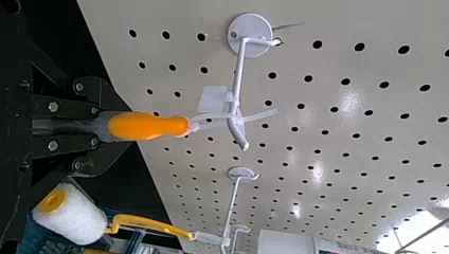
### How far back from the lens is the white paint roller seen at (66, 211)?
approx. 23 cm

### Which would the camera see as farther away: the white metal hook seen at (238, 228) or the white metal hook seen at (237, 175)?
the white metal hook seen at (238, 228)

